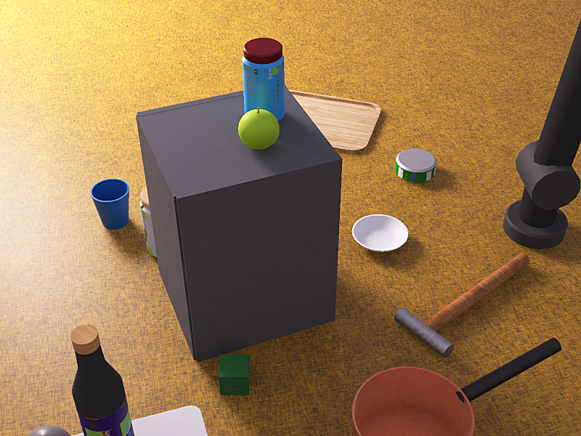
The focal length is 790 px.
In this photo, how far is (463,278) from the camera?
4.759 feet

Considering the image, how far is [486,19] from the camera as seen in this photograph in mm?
2260

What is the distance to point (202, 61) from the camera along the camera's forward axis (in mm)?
2078

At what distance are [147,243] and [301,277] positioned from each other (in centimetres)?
36.2

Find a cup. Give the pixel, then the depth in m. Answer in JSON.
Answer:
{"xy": [114, 209], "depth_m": 1.520}

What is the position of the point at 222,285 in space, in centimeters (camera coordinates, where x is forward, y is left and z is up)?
(121.6, 10.4, -10.3)

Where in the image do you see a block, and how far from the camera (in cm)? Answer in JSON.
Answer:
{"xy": [234, 375], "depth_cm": 122.5}

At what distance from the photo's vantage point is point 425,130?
1825 millimetres

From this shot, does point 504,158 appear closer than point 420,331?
No

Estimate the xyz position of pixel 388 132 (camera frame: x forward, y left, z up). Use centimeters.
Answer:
(181.8, -22.6, 19.6)

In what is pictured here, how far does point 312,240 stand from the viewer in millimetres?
1231

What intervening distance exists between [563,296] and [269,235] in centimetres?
57.4

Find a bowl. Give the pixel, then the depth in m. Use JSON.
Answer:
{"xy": [380, 232], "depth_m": 1.543}

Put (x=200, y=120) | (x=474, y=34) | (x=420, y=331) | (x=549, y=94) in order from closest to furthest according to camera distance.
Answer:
1. (x=200, y=120)
2. (x=420, y=331)
3. (x=549, y=94)
4. (x=474, y=34)

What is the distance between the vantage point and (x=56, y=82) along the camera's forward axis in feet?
6.555

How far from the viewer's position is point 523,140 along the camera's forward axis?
1.791 metres

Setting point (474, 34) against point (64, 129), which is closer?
point (64, 129)

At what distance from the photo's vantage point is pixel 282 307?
51.16 inches

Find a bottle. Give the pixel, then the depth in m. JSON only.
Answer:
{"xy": [98, 388], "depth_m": 0.922}

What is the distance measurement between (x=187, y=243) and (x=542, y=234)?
0.716m

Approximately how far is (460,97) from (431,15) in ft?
1.476
